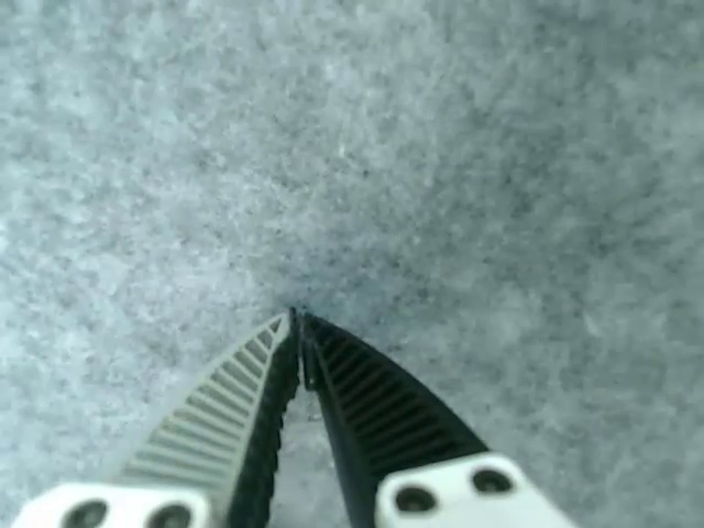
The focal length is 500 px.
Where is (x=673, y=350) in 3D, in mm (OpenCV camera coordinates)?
(110, 30, 165)

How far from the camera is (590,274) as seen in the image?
0.155m

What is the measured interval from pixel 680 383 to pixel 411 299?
0.099 metres

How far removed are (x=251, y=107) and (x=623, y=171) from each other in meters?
0.106

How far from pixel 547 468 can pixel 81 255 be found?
0.175 m

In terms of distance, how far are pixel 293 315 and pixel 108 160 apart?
6.7 centimetres

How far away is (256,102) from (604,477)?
0.180 metres

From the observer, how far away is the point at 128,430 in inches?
6.91

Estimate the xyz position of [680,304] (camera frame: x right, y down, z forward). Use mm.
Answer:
(108, 14, 159)

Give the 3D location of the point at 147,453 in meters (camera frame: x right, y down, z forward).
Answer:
(-0.033, 0.033, 0.085)

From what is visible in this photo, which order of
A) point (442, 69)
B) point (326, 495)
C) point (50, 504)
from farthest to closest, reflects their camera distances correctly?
point (326, 495)
point (442, 69)
point (50, 504)

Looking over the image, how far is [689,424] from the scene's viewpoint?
0.177 m

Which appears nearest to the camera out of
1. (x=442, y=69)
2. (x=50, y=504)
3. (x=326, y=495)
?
(x=50, y=504)

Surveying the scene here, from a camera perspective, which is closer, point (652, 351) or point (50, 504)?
point (50, 504)

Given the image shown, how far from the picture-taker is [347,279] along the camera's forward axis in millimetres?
154

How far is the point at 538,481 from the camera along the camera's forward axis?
0.186m

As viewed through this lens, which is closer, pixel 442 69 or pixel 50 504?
pixel 50 504

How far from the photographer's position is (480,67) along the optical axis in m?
0.131

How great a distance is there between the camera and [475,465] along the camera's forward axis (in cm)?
7.6

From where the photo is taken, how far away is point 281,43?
0.420ft

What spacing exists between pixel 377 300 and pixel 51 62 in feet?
0.364

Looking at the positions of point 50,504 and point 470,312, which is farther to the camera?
point 470,312

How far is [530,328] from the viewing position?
16.1 cm
